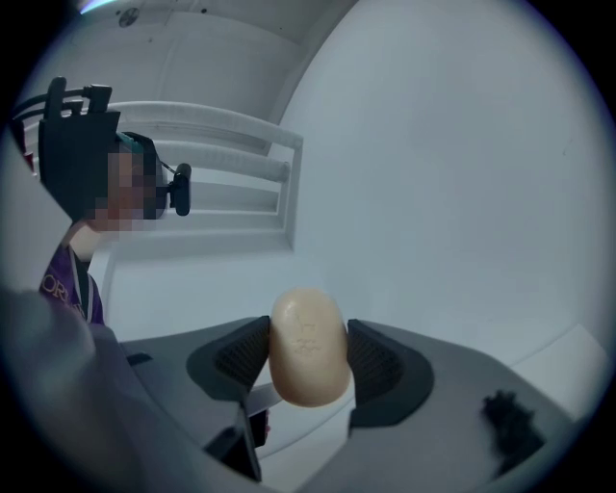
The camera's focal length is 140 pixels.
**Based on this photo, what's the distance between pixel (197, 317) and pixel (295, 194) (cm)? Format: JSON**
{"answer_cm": 70.7}

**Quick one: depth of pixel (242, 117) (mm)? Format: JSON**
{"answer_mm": 497}

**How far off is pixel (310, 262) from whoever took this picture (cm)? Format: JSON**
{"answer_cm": 68.5}

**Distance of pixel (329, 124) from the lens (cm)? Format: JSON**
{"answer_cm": 51.8}

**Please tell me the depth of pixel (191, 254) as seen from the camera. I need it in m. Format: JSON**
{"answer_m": 0.540}

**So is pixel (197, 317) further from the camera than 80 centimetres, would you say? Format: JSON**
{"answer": false}

